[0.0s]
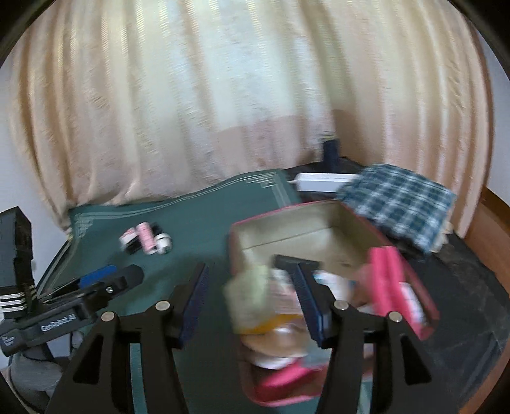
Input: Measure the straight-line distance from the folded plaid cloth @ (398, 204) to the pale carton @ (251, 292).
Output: 0.253 m.
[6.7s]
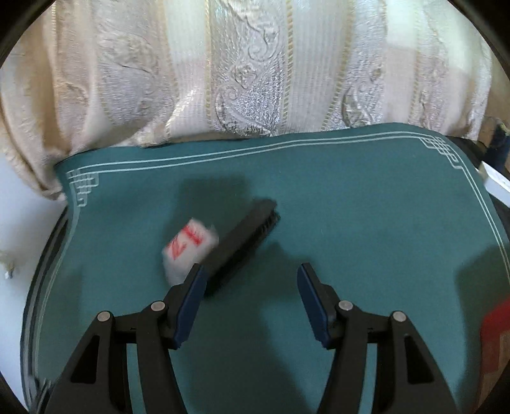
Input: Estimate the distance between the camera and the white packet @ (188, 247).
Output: 0.153 m.
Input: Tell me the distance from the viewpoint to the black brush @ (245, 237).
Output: 0.155 m.
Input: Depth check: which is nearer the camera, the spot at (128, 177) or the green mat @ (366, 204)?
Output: The green mat @ (366, 204).
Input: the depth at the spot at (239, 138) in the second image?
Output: 0.297 m.
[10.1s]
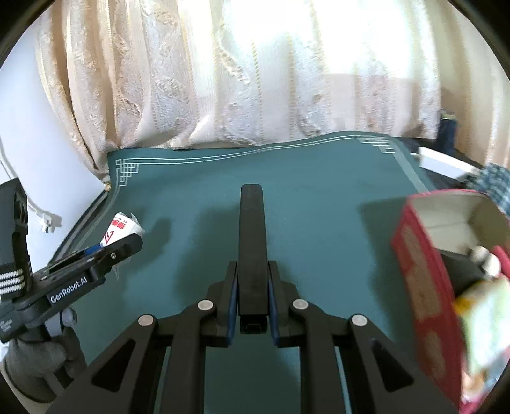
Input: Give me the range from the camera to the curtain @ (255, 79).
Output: 0.308 m.
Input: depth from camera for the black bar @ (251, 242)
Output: 0.114 m.
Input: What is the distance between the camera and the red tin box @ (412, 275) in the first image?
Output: 0.142 m.
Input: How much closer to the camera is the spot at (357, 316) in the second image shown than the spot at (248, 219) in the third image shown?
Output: 0.058 m.
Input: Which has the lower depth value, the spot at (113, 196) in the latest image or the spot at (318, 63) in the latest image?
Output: The spot at (318, 63) in the latest image.
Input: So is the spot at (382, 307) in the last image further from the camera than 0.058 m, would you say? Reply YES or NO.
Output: YES.
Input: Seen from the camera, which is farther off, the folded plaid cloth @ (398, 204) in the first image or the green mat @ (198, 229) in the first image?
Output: The green mat.
